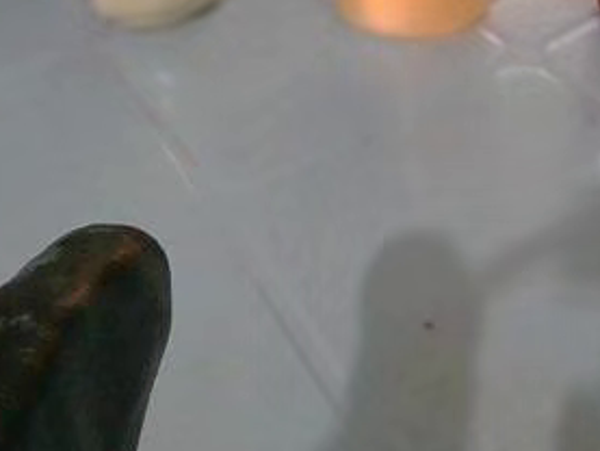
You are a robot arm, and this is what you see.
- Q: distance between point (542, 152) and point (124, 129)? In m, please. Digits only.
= 0.142
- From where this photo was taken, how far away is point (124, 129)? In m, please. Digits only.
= 0.311
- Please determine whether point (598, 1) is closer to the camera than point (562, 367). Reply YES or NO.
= NO
